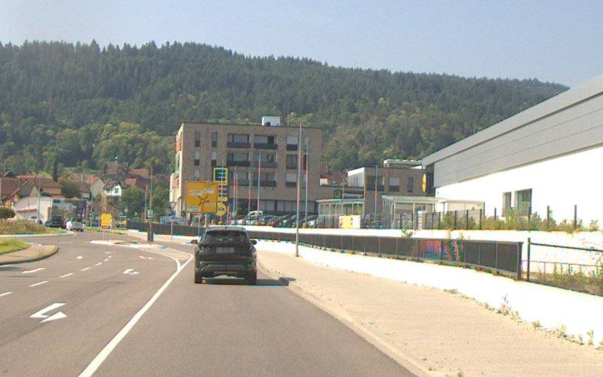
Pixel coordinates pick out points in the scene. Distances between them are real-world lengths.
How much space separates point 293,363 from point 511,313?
824 centimetres

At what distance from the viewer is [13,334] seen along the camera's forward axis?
16.1 meters

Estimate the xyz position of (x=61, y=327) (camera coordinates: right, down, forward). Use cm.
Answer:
(-390, 215, 1749)

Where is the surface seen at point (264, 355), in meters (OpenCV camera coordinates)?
(-0.47, 2.03, 13.88)

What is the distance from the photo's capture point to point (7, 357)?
520 inches

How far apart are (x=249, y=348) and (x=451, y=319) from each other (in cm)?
598

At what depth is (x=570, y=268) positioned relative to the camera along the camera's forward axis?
41.8 metres

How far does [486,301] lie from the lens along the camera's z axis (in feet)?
77.5

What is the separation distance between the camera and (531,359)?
13.6 meters

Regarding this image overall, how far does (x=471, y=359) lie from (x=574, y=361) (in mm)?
1216

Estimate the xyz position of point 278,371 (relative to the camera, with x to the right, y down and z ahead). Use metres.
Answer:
(-0.26, 1.99, 12.46)

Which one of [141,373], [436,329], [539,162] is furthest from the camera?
[539,162]

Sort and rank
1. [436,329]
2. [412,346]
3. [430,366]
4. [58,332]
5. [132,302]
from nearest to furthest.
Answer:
[430,366] < [412,346] < [58,332] < [436,329] < [132,302]

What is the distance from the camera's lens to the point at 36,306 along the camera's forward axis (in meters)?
22.7

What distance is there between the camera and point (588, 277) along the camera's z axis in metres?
40.7

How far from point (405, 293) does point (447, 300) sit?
9.91 feet

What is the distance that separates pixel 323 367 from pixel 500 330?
568cm

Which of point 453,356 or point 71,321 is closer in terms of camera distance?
point 453,356

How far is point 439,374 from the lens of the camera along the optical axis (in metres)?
12.0

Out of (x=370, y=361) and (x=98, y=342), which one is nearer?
(x=370, y=361)

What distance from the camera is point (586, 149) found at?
53296 mm

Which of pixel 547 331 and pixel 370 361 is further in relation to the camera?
pixel 547 331

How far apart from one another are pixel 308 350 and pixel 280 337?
6.26ft
